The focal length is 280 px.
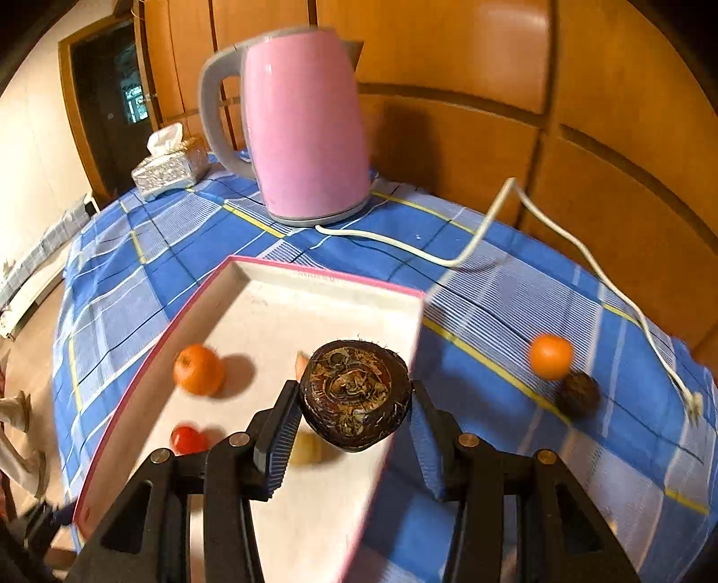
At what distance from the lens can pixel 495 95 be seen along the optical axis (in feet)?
0.734

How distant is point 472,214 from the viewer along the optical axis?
328mm

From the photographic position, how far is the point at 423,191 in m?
0.373

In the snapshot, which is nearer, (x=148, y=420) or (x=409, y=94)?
(x=148, y=420)

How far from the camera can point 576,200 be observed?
0.240m

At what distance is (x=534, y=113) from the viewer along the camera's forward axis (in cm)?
21.1

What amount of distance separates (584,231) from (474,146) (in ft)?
0.610

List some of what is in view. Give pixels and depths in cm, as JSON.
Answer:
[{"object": "dark round fruit", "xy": [354, 395], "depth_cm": 10.2}]

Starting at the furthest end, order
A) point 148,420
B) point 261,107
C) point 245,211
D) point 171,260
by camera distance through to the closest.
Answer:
point 245,211, point 171,260, point 261,107, point 148,420

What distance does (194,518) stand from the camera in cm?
12.3

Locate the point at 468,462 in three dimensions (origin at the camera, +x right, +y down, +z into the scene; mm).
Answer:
(34, 44, 67)

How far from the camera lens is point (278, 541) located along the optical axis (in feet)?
0.393

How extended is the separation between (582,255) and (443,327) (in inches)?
9.42

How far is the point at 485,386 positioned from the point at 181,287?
32.1 centimetres

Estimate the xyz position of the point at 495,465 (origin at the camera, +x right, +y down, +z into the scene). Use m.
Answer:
(0.041, 0.043, 0.063)

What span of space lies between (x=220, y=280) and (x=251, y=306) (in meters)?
0.042

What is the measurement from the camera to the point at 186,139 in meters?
0.473

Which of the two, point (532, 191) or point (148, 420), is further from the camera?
point (532, 191)
